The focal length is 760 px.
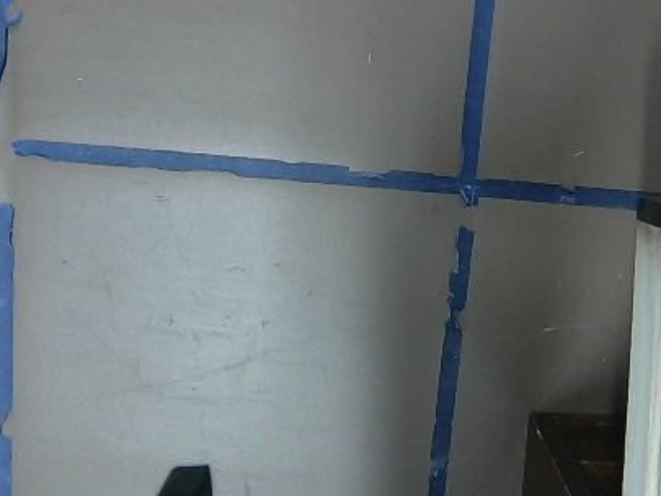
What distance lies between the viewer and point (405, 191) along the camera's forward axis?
1.285 ft

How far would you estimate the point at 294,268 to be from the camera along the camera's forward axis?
1.325 ft

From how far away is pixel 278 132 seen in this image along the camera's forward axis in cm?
38.9

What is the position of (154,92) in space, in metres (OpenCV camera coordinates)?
(-0.089, -0.080, 0.389)

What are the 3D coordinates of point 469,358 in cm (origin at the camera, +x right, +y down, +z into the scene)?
(7.5, 6.0, 40.8)

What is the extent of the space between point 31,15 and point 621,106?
30.1 centimetres

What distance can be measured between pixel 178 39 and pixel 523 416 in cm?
27.0

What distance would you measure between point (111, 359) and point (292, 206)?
0.130 meters

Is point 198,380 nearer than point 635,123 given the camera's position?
No

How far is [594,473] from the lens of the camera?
1.124 ft

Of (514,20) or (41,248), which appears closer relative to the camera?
(514,20)

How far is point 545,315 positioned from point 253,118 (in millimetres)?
186

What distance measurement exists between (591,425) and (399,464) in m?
0.106

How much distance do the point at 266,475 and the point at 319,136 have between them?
190 millimetres

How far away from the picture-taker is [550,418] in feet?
1.330

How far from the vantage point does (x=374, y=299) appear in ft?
1.328

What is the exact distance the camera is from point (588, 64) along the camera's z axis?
14.67 inches

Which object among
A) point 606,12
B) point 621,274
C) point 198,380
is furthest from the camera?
point 198,380

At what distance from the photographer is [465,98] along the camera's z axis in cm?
38.0

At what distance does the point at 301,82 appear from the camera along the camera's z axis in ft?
1.258

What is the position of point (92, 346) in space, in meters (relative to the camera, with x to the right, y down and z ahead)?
(-0.127, 0.053, 0.419)

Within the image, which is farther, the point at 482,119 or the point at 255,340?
the point at 255,340

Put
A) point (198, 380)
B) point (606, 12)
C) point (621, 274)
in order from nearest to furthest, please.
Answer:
1. point (606, 12)
2. point (621, 274)
3. point (198, 380)
